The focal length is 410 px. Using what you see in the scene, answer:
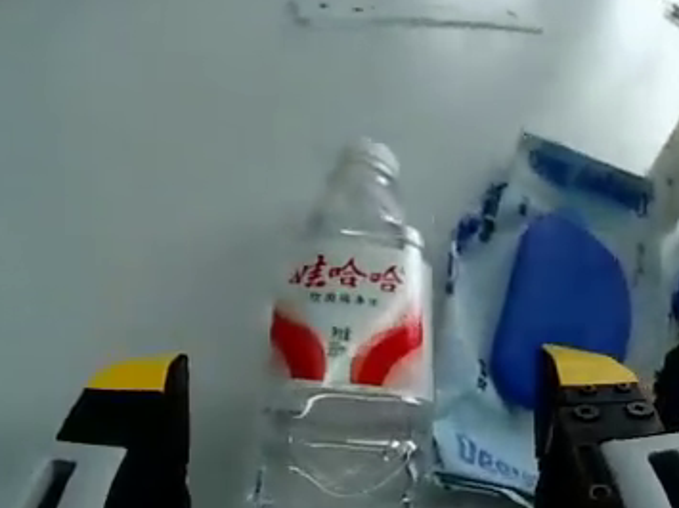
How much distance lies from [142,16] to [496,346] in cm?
39.7

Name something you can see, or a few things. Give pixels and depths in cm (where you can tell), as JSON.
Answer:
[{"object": "white table", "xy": [119, 98], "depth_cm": 23.9}, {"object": "long pale strip", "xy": [416, 18], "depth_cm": 34.6}, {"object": "blue lid", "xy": [542, 310], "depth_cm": 17.3}, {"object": "clear water bottle", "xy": [347, 386]}]

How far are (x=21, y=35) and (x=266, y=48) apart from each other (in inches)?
11.57

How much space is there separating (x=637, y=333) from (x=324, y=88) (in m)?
0.249

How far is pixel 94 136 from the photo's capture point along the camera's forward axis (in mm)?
217

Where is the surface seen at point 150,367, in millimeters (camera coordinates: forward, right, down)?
(100, -51, 33)

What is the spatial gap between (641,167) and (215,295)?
32.2 cm

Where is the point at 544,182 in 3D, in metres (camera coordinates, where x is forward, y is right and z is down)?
(0.218, 0.122, -0.039)

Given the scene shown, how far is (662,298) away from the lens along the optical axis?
175mm

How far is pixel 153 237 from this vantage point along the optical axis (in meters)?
0.185

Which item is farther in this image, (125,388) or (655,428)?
(125,388)

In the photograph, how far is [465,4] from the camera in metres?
0.387

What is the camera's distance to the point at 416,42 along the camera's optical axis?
0.315 meters

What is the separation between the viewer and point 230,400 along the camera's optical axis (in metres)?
0.150

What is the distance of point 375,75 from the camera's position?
27.9 cm

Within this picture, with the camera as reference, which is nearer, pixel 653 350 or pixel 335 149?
pixel 653 350

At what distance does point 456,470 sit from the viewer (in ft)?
0.378

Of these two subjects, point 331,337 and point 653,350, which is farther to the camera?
point 653,350
